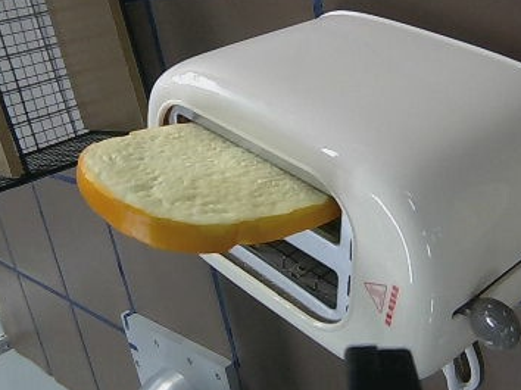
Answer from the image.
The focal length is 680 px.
In the real scene, the round knob at [493, 321] and the toaster at [458, 158] are separated by 74 mm, point to point.
From the look of it, the toaster is 304 mm from the camera.
The round knob is roughly 19 mm across.
Measured from the camera, the round knob is 303 mm away.
